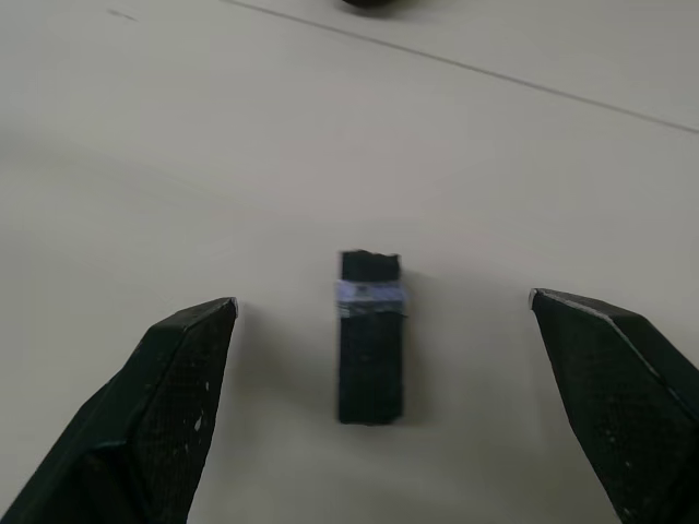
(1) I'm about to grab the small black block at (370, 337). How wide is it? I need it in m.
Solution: 0.014 meters
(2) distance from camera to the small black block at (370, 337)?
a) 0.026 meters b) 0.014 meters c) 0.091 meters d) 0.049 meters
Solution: c
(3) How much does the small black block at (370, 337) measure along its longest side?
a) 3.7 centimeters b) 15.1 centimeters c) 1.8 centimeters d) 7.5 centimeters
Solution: a
